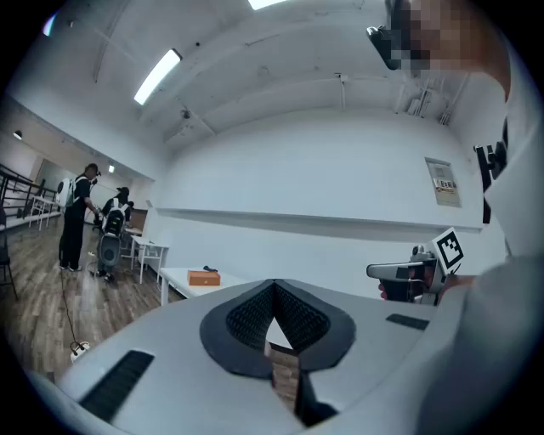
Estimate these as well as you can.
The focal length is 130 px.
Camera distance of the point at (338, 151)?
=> About 119 centimetres.
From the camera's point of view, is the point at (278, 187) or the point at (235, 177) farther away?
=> The point at (235, 177).
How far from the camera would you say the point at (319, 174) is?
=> About 120 centimetres.
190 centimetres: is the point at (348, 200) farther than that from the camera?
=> No.
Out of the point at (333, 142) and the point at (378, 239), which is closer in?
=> The point at (378, 239).
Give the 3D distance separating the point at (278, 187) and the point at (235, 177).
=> About 65 centimetres.
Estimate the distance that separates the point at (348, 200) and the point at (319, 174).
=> About 38 centimetres.
